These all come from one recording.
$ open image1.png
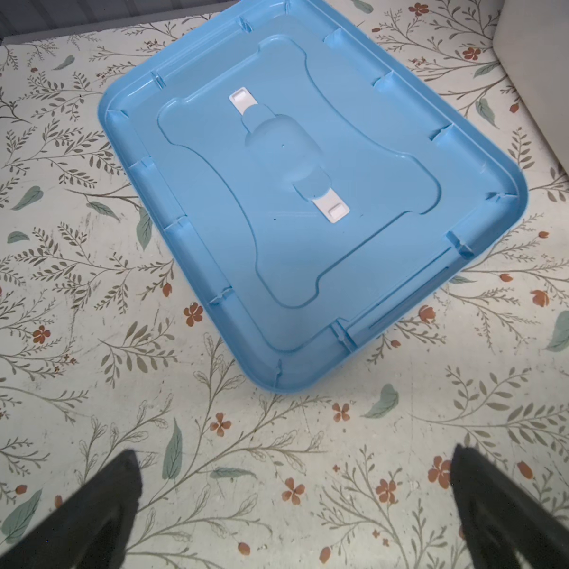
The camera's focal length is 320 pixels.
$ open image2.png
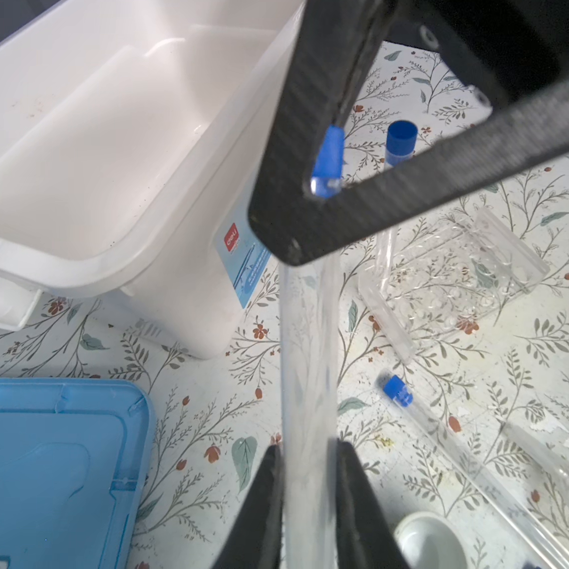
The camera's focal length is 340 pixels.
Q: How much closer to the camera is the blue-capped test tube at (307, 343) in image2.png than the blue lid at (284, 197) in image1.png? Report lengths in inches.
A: 7.0 in
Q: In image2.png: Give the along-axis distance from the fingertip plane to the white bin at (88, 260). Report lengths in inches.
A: About 2.7 in
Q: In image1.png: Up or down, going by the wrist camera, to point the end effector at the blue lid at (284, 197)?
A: Up
